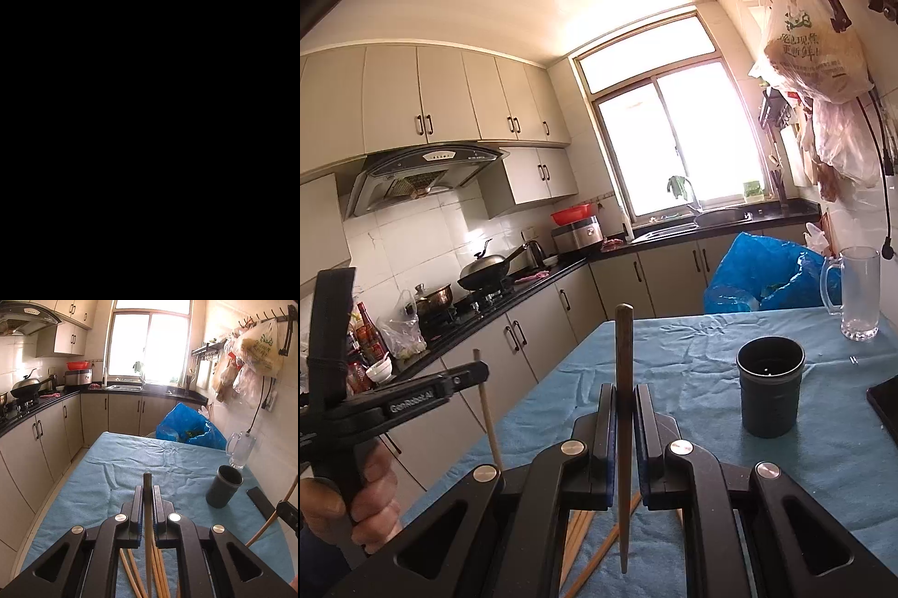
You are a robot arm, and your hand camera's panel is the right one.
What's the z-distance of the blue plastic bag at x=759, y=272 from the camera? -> 0.767 meters
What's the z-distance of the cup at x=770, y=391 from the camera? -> 0.242 meters
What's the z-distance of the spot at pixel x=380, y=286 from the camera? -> 1.179 meters
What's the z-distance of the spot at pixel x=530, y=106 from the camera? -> 1.734 meters
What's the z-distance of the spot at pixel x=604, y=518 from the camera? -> 0.239 meters
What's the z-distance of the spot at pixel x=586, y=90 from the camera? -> 1.953 meters
